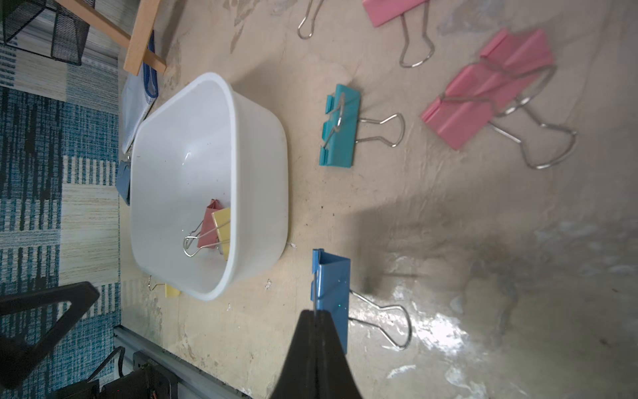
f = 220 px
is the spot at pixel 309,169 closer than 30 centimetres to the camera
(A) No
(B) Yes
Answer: (B)
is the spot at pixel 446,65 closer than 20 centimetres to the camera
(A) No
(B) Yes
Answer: (B)
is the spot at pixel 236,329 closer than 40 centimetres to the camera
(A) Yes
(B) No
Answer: (A)
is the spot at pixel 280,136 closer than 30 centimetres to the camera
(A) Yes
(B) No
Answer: (A)
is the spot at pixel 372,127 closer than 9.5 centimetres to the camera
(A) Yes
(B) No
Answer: (B)
